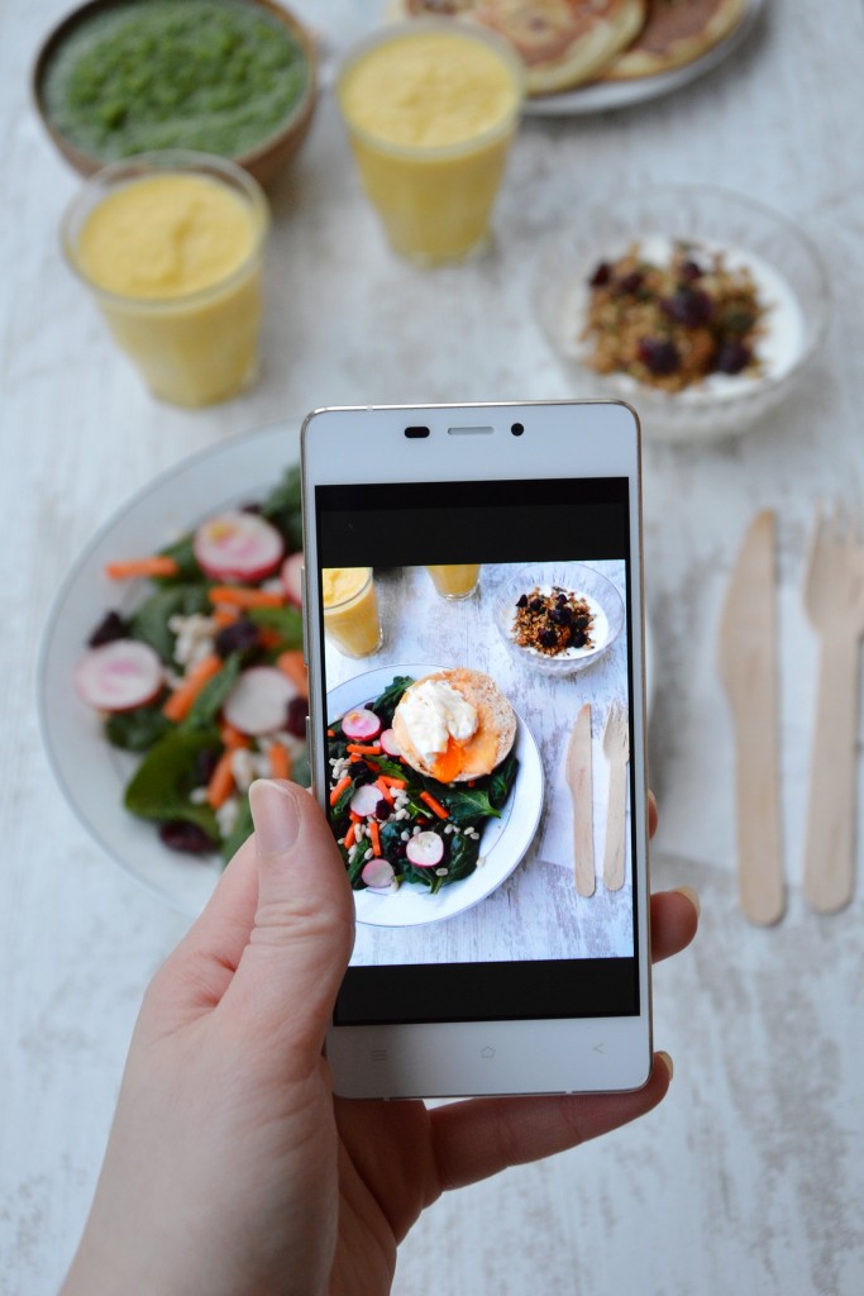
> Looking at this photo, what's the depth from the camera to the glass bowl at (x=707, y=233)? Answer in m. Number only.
0.824
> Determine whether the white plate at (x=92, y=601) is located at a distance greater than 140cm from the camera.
no
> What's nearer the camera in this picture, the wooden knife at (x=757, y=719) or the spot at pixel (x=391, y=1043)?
spot at pixel (x=391, y=1043)
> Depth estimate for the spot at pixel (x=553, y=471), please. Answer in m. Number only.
0.557
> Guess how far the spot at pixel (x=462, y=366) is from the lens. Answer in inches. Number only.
31.9
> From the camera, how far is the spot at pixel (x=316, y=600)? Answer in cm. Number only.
55.1
